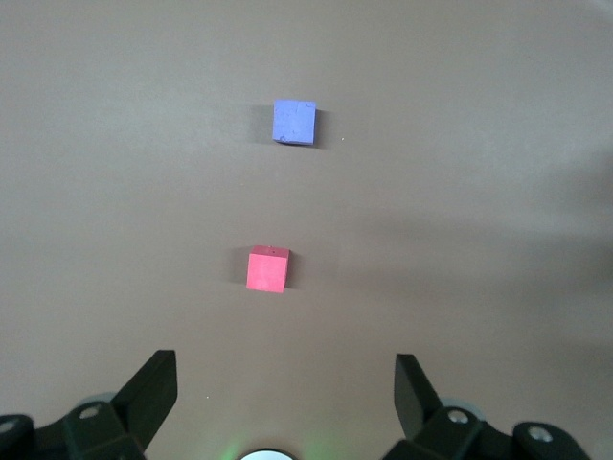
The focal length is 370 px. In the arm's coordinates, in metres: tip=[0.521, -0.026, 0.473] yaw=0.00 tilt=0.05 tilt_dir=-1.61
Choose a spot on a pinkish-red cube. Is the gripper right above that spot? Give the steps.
Pinkish-red cube: at (266, 270)
Where the gripper would land: (304, 231)
Error right in the image ≈ -0.060 m
Error up in the image ≈ -0.055 m
Image right, in the arm's axes = (cos(yaw), sin(yaw)) = (cos(0.00), sin(0.00)) = (1.000, 0.000)
Image up, in the arm's axes = (-sin(yaw), cos(yaw)) = (0.000, 1.000)
Move = error right * image right + error up * image up = -0.060 * (1.000, 0.000) + (-0.055) * (0.000, 1.000) = (-0.060, -0.055) m
Goal = tip + move = (0.521, -0.026) + (-0.060, -0.055) = (0.461, -0.081) m
Distance to move = sqrt((-0.060)^2 + (-0.055)^2) = 0.081 m
Lined up (within 0.02 m)? 0.081 >= 0.02, so no
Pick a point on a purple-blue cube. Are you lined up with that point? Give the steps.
Purple-blue cube: at (295, 122)
Where the gripper would land: (304, 231)
Error right in the image ≈ -0.009 m
Error up in the image ≈ 0.173 m
Image right, in the arm's axes = (cos(yaw), sin(yaw)) = (cos(0.00), sin(0.00)) = (1.000, 0.000)
Image up, in the arm's axes = (-sin(yaw), cos(yaw)) = (0.000, 1.000)
Move = error right * image right + error up * image up = -0.009 * (1.000, 0.000) + 0.173 * (0.000, 1.000) = (-0.009, 0.173) m
Goal = tip + move = (0.521, -0.026) + (-0.009, 0.173) = (0.512, 0.147) m
Distance to move = sqrt((-0.009)^2 + 0.173^2) = 0.173 m
Lined up (within 0.02 m)? 0.173 >= 0.02, so no
